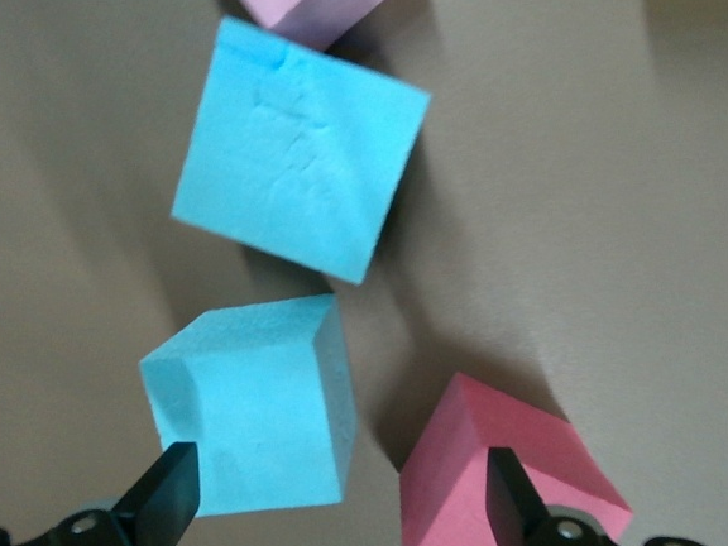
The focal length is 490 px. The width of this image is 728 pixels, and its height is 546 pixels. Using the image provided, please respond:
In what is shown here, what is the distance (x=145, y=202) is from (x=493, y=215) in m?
0.15

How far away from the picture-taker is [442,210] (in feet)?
0.66

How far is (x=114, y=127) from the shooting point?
203 mm

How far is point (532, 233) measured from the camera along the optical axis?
201 mm

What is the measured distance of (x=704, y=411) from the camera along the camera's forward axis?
0.695ft

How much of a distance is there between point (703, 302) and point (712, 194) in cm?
4.5

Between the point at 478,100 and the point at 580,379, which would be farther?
the point at 580,379

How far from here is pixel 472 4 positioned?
184 mm

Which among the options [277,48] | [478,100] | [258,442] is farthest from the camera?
[478,100]

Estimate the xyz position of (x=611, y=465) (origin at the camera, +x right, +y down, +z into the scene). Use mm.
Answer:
(115, 89, 220)

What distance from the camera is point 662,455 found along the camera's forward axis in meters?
0.22

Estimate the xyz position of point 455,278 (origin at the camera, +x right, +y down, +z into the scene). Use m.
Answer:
(0.039, 0.002, 0.207)

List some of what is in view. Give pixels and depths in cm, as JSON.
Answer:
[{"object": "red cube", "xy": [453, 494], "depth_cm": 16.2}]

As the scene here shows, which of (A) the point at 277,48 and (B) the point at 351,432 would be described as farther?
(B) the point at 351,432

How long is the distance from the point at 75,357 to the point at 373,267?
14.5cm

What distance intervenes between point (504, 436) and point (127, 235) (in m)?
0.17

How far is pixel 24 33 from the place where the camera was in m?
0.20

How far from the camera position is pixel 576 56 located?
186 mm
